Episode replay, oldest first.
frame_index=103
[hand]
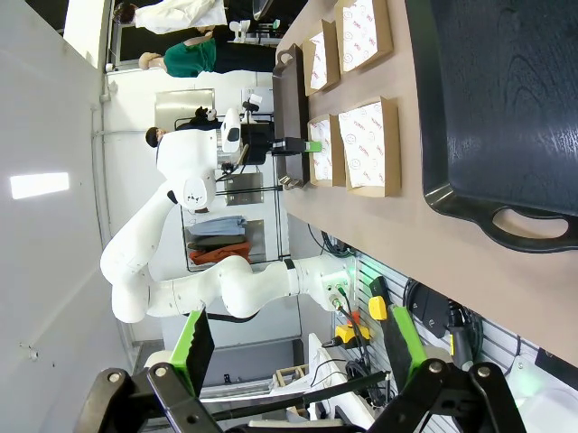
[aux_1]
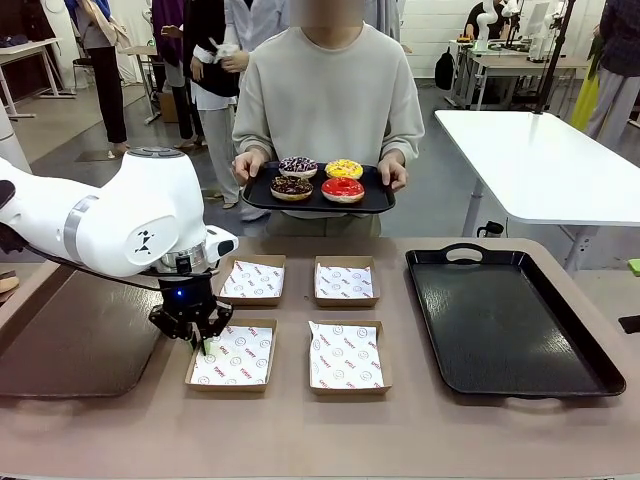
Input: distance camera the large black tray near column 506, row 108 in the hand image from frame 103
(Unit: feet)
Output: 0.8 feet
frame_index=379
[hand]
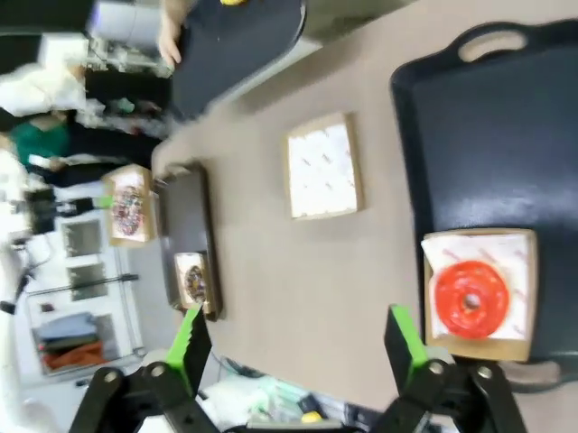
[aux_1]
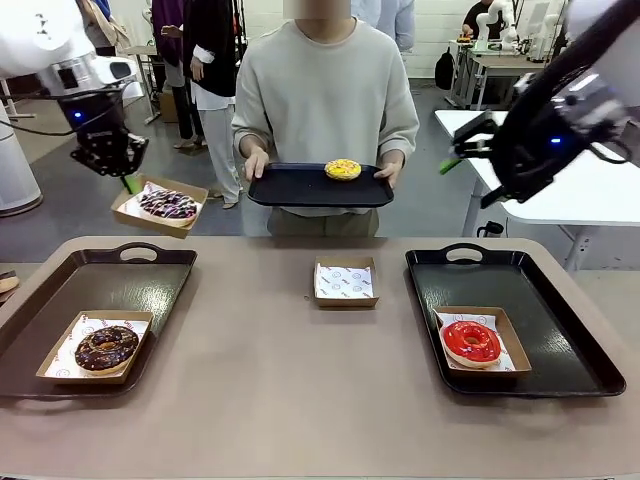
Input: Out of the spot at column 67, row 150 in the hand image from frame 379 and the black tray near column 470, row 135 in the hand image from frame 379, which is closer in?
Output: the black tray near column 470, row 135 in the hand image from frame 379
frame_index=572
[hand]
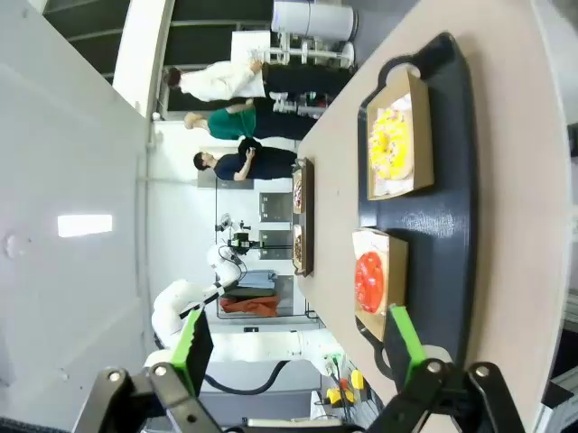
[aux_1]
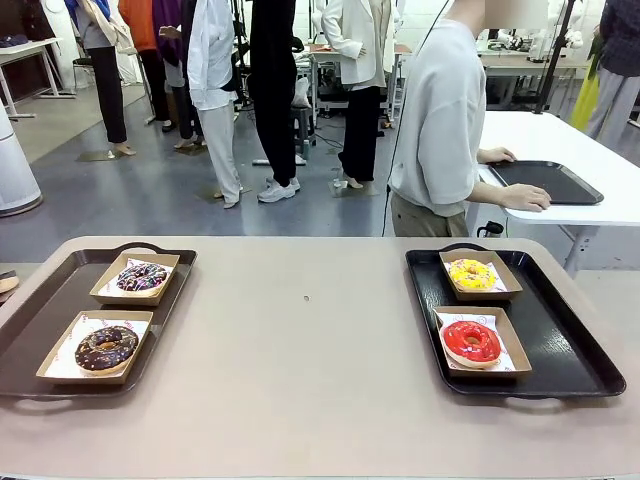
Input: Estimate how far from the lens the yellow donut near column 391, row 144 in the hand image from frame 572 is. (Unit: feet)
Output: 1.3 feet
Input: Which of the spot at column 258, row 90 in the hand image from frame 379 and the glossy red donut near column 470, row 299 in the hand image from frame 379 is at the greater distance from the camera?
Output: the spot at column 258, row 90 in the hand image from frame 379
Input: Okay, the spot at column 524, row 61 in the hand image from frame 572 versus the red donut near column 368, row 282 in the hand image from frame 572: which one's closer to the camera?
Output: the spot at column 524, row 61 in the hand image from frame 572
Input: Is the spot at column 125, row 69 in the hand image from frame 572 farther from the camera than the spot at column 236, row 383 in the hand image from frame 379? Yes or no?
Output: yes
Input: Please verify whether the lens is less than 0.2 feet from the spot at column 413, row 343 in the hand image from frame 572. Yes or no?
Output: no
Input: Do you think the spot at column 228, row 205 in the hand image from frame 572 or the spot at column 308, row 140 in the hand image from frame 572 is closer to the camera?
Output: the spot at column 308, row 140 in the hand image from frame 572
